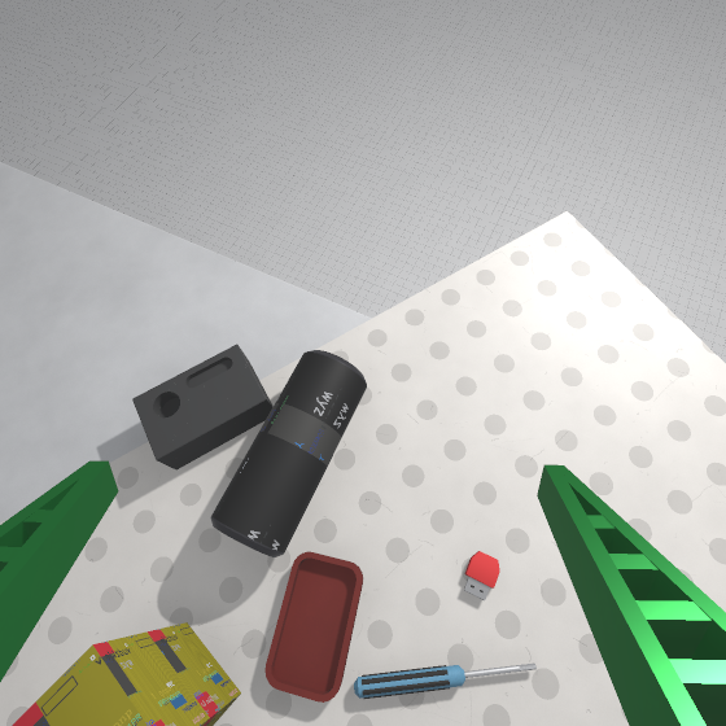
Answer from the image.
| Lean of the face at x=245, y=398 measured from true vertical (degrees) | 90° |
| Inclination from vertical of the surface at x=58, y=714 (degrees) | 90° |
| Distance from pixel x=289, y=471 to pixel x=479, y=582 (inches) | 6 inches |
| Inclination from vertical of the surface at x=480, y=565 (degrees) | 88° |
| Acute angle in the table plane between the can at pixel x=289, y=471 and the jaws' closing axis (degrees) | 65° |
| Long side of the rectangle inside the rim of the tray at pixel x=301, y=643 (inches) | 3 inches |
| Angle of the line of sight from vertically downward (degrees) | 24° |
